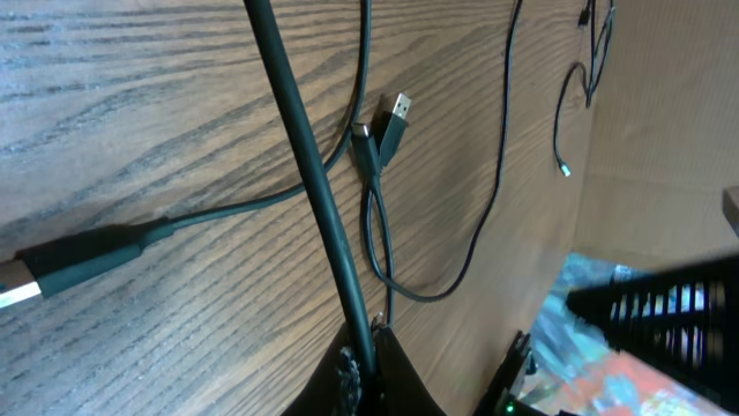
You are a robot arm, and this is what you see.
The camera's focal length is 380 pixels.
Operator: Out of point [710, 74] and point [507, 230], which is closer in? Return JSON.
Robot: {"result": "point [507, 230]"}
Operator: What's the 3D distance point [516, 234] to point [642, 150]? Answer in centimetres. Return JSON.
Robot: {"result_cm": 48.6}
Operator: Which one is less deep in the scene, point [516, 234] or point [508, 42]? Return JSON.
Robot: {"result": "point [508, 42]"}
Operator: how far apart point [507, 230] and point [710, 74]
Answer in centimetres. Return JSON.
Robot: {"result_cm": 55.0}
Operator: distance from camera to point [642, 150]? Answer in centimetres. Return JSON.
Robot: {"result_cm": 77.3}
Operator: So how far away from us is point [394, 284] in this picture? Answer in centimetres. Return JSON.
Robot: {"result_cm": 25.4}
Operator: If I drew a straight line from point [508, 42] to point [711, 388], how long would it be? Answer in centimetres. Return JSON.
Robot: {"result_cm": 29.5}
